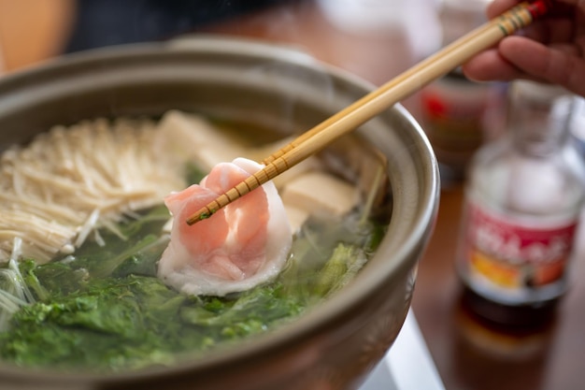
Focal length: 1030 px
How far is the red bottle label located at (515, 251) to point (542, 292) in m? Roughly is fine. Number only.
0.04

What's the distance to the bottle neck from the camera position in m? Roughly is fine. Number only.
0.67

I want to know how far the pink and white meat located at (225, 236) is from the bottle neck located at (539, 122). Answer in m. Roughly is fine. Number only.
0.24

camera to the red bottle label distance pls
Answer in m. Roughly is fine. Number only.
0.66

Ranking the pink and white meat and point (542, 292) by distance from the camera, which comes out farther?
point (542, 292)

What is the distance between point (88, 108) and point (148, 117), measured point to point in m? Roughly is fine. Number only.
0.04

If I'm looking through this camera, how far away is point (148, 117) in m? Roughly is fine. Number only.
0.67

Tell me the distance from the camera to point (88, 108). Answer in m. Roughly is fine. Number only.
0.65

